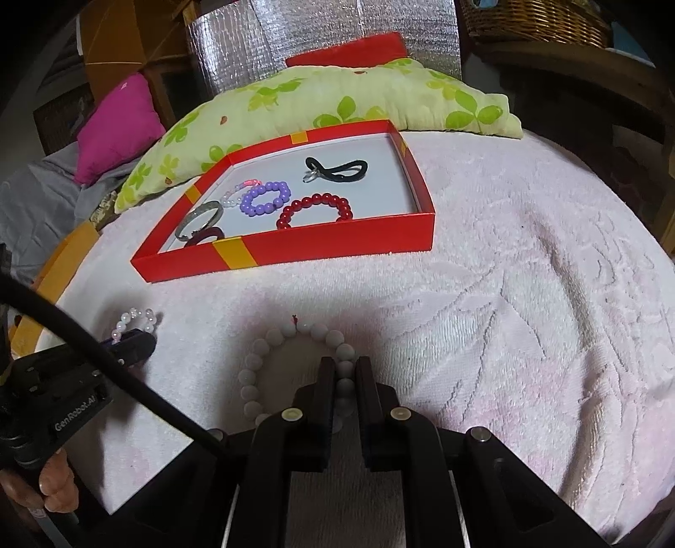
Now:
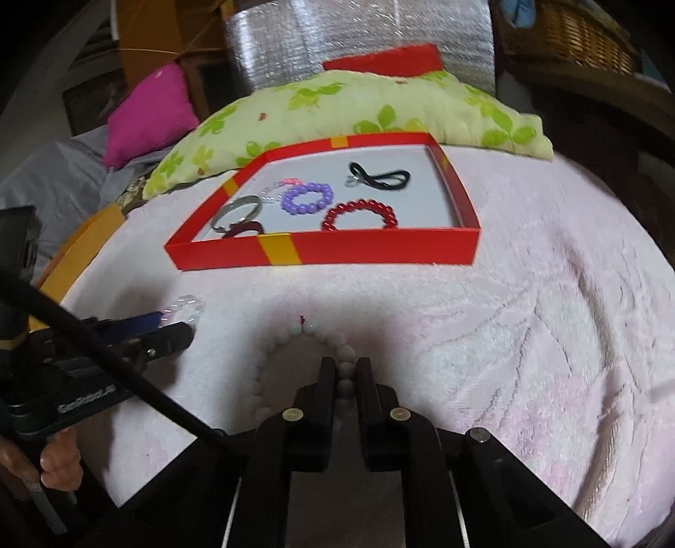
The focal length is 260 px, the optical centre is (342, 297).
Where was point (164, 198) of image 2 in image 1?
[135, 211]
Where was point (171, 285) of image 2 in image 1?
[141, 298]
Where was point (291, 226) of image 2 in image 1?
[249, 228]
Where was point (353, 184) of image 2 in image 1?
[310, 179]
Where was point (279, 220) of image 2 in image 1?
[239, 223]
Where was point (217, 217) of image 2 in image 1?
[182, 226]
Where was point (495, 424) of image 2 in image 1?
[457, 417]
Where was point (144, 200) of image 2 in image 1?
[116, 215]
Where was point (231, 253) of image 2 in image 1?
[192, 261]
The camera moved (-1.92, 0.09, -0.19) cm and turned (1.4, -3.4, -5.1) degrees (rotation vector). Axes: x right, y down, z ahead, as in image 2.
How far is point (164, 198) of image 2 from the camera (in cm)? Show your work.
Same point in image 1: (135, 211)
Lens distortion: too large to triangulate
Depth by eye: about 44.6 cm
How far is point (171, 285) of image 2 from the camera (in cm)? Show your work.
Same point in image 1: (141, 298)
Lens distortion: too large to triangulate
Depth by eye: about 21.3 cm
